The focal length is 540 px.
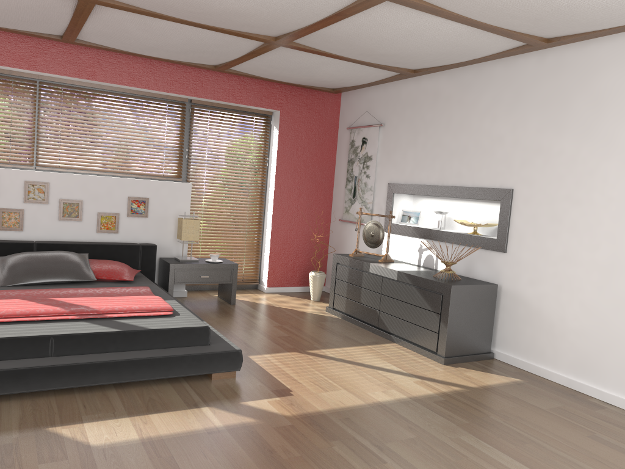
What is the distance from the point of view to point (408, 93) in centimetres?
544

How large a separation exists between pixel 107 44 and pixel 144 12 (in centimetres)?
125

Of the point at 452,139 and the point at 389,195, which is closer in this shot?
the point at 452,139

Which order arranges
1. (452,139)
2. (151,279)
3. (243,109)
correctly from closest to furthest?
(452,139)
(151,279)
(243,109)

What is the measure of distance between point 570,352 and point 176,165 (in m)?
4.21

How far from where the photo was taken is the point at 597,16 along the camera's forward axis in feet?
10.0

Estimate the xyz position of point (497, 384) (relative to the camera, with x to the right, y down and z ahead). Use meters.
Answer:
(1.28, 1.04, 3.75)

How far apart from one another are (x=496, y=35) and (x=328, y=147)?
308 centimetres

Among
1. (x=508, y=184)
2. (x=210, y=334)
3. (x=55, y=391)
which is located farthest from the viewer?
(x=508, y=184)

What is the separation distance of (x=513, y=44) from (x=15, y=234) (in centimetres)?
446

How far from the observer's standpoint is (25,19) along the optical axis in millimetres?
4078

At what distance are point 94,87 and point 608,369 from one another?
5.04 meters

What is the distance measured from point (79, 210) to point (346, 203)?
2878 millimetres

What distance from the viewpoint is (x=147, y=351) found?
326 cm

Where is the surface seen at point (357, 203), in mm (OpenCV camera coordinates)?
(509, -357, 6141)

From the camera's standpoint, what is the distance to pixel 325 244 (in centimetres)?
666

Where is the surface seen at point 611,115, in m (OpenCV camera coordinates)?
(2.00, -0.80, 3.61)

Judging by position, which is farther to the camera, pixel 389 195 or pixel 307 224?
pixel 307 224

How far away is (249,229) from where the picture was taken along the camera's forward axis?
634 cm

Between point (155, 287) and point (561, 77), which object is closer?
point (561, 77)

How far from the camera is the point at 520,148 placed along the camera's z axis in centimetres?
424

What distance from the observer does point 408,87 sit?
5.45m

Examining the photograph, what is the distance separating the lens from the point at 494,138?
14.7 feet
